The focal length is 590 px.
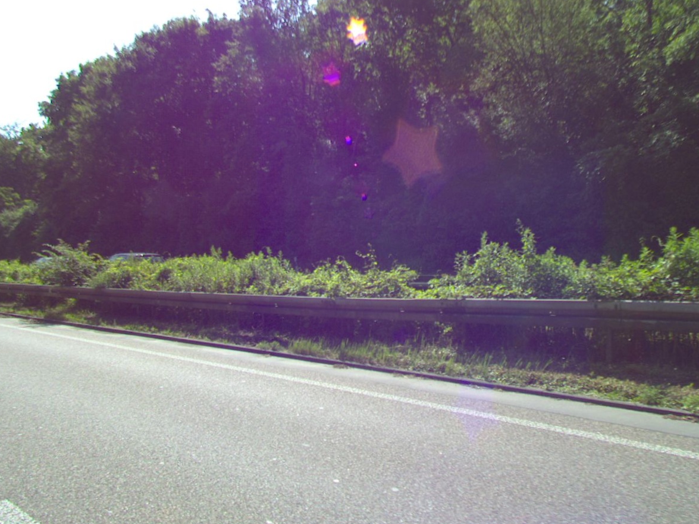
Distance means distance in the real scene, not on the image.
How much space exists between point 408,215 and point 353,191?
25.2 feet

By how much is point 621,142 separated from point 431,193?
28.4ft

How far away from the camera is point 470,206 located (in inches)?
1087

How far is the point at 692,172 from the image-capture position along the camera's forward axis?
803 inches

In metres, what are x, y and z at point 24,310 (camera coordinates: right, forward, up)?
(-9.46, 17.75, -1.36)

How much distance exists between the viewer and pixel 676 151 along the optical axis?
19978 millimetres

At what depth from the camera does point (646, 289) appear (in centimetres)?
673

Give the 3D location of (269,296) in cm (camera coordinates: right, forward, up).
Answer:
(-134, 1007, -57)

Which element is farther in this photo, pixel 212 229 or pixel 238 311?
pixel 212 229

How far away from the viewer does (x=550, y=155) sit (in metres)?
24.9

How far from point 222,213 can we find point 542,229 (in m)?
21.7

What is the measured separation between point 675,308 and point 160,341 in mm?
8639

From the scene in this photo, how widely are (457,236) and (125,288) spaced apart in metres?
17.2

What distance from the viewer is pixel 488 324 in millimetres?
7860

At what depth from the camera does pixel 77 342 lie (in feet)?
36.7

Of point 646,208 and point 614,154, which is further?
point 646,208

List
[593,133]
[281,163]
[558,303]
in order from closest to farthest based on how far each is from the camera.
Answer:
[558,303], [593,133], [281,163]

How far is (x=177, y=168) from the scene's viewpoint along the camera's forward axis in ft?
145

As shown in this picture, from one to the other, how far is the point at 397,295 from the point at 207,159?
3809 cm

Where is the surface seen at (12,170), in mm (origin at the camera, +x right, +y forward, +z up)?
(-44397, 80178, 11753)

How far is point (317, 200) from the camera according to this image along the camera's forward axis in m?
33.5

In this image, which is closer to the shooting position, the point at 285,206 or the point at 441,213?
the point at 441,213

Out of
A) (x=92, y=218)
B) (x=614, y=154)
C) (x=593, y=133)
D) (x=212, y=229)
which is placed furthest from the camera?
(x=92, y=218)
